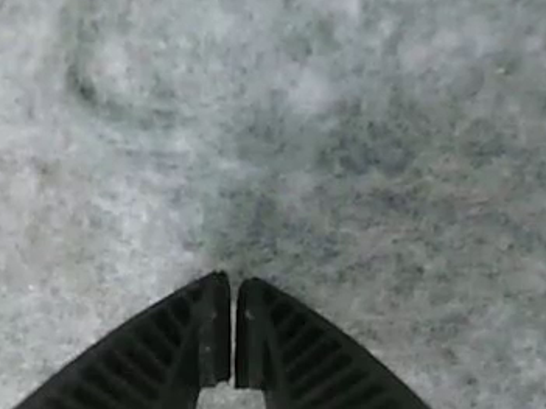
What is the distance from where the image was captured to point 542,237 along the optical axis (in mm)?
126

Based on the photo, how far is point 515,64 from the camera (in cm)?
11.5

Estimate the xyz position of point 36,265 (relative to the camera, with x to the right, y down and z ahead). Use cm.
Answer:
(-4.2, 1.1, 12.6)

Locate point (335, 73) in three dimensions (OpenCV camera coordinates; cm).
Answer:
(1.0, -2.1, 11.4)

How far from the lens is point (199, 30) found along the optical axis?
4.39 inches

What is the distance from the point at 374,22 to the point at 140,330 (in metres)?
0.060

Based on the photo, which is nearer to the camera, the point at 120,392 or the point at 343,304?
the point at 120,392

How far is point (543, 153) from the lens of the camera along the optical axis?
12.0cm

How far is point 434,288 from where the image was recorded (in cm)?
12.9

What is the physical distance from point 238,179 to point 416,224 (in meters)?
0.032

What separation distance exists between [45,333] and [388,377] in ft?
0.215

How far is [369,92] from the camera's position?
0.116m

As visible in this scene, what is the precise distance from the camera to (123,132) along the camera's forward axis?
11.7 centimetres

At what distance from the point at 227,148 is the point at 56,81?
30mm

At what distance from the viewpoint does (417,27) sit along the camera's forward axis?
0.367 ft

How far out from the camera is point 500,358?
0.135 meters

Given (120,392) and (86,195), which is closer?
(120,392)

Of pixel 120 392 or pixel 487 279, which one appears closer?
pixel 120 392

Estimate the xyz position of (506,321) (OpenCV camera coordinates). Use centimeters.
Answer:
(4.3, 2.1, 13.2)

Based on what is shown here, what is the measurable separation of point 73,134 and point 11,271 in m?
0.029

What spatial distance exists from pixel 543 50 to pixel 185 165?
6.1cm
